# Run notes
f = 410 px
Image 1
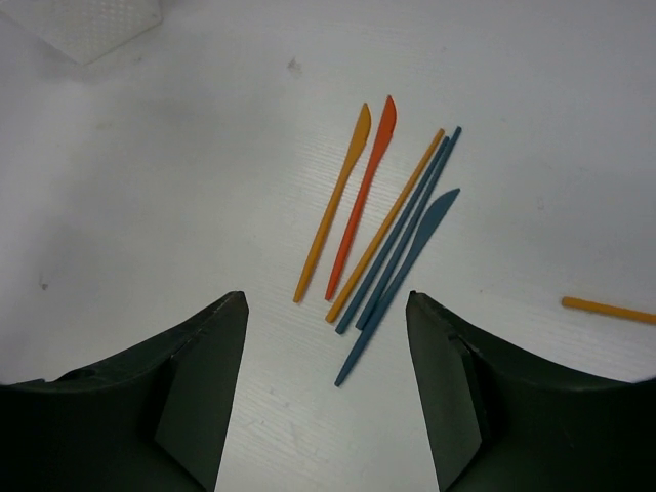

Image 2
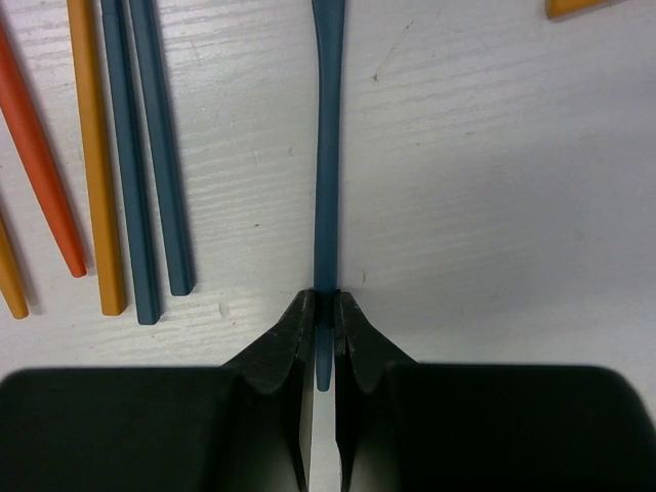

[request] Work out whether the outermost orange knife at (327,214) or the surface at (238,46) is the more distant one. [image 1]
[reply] The surface at (238,46).
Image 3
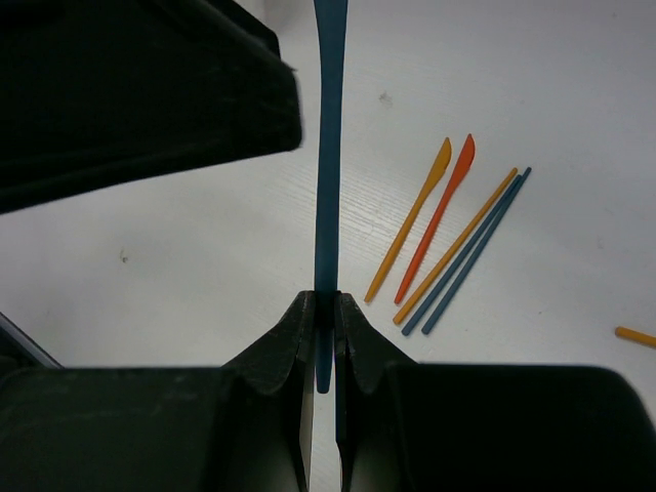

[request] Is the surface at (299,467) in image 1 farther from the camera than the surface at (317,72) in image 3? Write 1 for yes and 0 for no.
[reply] 0
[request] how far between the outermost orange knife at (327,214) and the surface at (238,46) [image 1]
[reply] ~21.2cm.
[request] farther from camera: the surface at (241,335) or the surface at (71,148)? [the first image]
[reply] The surface at (71,148).
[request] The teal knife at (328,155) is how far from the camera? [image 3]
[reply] ~13.4cm.
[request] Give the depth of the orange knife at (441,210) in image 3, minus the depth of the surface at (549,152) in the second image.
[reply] 25.4cm.
